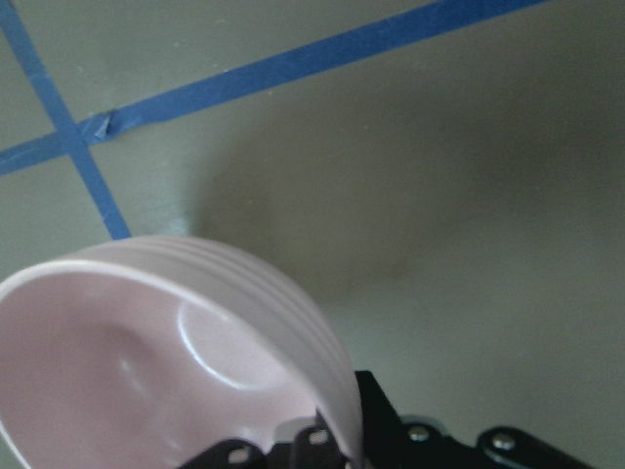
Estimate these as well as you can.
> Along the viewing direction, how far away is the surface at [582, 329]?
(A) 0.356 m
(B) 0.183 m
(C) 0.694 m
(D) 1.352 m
(B)
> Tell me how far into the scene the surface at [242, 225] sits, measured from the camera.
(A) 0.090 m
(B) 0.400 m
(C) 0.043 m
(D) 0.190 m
(D)
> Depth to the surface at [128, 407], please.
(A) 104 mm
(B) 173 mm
(B)
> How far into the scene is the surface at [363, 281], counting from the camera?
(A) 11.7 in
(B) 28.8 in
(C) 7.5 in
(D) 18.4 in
(C)
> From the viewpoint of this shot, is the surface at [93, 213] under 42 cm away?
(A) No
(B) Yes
(B)
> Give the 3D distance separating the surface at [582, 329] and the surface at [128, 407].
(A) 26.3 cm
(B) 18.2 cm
(B)
